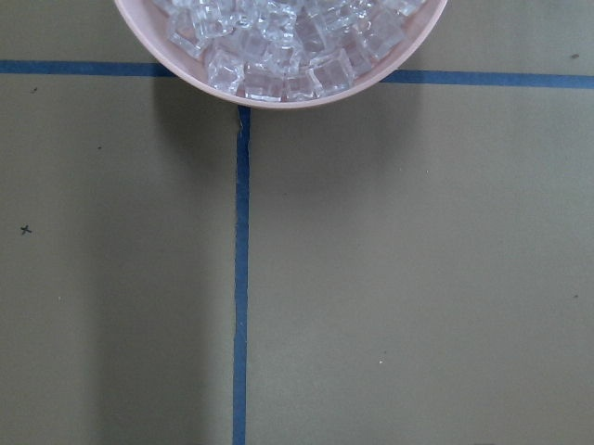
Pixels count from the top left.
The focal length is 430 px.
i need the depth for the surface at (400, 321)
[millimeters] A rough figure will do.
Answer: 354 millimetres
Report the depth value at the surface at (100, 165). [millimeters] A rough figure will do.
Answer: 338 millimetres
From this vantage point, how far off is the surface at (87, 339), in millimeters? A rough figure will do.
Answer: 343 millimetres
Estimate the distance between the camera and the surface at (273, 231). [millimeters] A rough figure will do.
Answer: 346 millimetres
